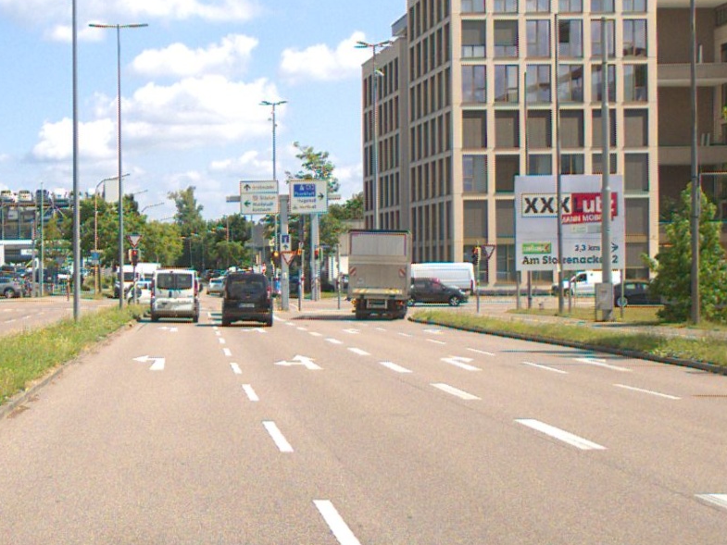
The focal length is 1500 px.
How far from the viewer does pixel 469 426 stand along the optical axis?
1629cm

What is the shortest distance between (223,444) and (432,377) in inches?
414

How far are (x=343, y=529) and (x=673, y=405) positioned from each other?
35.4 feet

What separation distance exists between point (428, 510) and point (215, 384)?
12.8 metres

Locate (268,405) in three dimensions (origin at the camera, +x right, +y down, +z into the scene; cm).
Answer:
(-120, 160, 1881)

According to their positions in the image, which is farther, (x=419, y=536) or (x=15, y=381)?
(x=15, y=381)

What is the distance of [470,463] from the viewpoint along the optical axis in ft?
42.8

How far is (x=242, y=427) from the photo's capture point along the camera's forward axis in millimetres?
15911

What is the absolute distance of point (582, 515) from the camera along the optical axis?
398 inches

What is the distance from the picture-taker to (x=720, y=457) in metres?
13.7

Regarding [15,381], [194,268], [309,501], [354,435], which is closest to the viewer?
[309,501]

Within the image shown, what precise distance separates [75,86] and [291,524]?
108 ft

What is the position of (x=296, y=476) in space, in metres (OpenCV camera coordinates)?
(-0.54, 1.56, 12.02)

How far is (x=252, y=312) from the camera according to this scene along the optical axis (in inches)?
2075

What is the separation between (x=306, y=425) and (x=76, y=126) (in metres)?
26.3

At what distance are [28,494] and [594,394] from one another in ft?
39.2

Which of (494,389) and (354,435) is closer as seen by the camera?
(354,435)

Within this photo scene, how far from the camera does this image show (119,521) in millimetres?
9441

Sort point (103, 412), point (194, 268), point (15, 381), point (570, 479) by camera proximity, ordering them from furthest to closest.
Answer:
point (194, 268) → point (15, 381) → point (103, 412) → point (570, 479)

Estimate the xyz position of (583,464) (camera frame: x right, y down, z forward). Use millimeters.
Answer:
(1864, 1567, 13113)

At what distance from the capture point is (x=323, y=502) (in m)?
10.6

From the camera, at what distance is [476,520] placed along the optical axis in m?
9.88

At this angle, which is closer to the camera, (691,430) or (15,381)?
(691,430)
